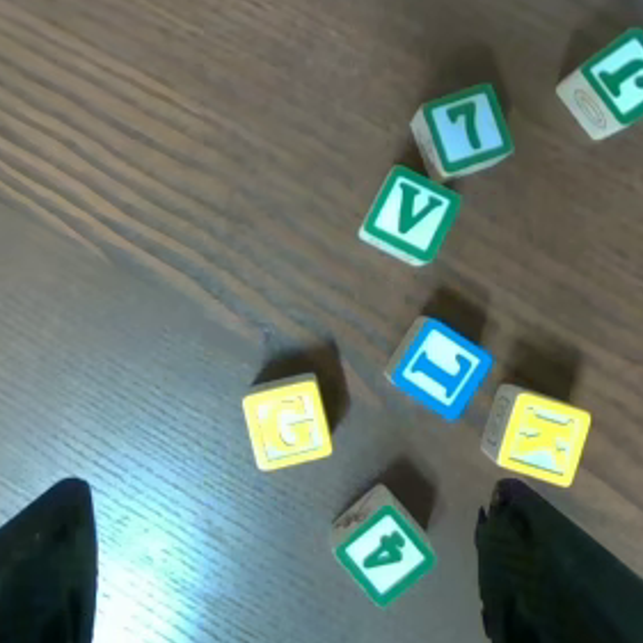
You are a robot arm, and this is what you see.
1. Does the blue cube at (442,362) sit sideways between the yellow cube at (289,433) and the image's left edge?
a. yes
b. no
b. no
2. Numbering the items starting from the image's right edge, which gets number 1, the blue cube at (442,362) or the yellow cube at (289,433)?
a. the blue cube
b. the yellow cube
a. the blue cube
